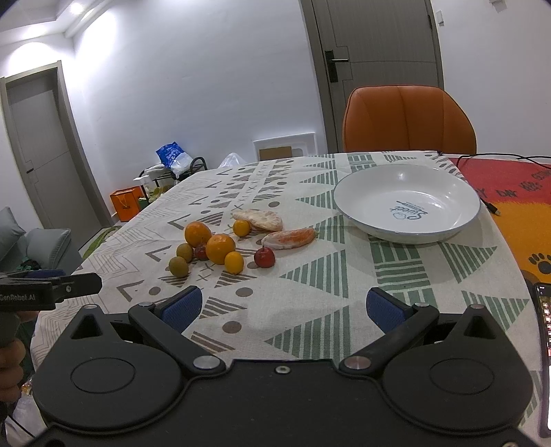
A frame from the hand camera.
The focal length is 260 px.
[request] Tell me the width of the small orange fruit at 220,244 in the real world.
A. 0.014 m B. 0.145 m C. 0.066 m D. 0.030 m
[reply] D
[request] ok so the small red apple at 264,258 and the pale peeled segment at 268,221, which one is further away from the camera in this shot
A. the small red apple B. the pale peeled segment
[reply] B
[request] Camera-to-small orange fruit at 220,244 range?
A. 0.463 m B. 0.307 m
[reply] B
